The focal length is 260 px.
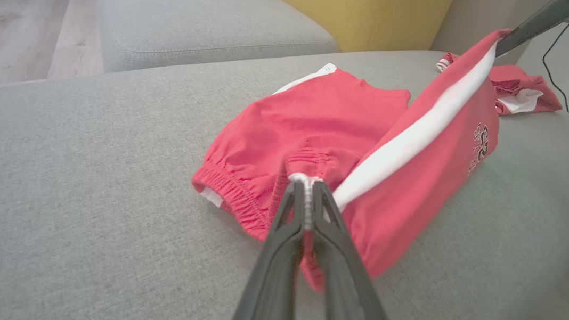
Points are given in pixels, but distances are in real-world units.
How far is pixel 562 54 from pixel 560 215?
795mm

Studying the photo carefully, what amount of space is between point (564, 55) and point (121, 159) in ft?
3.831

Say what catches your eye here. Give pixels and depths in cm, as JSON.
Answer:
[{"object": "yellow cushion", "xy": [349, 1], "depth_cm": 71.6}, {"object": "waistband", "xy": [232, 197], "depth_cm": 18.6}]

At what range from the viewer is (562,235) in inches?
10.45

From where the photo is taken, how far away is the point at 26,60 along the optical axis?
1.107 m

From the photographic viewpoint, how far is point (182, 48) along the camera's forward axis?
0.551 m

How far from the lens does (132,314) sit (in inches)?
6.42

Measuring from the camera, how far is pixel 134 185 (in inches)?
8.96

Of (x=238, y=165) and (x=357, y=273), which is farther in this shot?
(x=238, y=165)

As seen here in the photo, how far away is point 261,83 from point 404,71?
28.1cm

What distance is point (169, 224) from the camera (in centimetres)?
20.5

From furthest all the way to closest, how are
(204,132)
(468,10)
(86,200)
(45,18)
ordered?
(45,18) → (468,10) → (204,132) → (86,200)

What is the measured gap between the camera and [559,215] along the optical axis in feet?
0.916

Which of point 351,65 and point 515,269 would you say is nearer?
point 515,269

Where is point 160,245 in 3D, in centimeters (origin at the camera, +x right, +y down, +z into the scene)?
(-8.9, 6.2, 19.3)

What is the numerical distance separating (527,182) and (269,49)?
1.838 feet

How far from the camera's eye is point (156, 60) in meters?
0.534

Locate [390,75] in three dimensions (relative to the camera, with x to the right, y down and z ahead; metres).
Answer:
(0.188, -0.149, 0.449)
